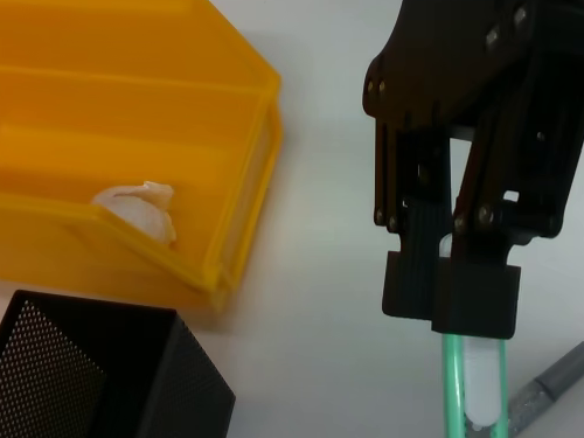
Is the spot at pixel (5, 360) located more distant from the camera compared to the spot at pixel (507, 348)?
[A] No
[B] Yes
A
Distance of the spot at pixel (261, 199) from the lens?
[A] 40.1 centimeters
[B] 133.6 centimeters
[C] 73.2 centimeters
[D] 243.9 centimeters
A
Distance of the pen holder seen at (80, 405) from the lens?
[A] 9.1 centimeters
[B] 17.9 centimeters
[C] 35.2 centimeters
C
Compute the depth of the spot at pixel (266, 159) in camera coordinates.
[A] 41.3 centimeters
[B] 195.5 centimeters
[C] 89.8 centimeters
A
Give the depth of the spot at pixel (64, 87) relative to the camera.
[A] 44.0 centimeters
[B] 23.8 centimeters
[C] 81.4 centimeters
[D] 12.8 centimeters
A
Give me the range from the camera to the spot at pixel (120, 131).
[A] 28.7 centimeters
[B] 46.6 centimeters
B
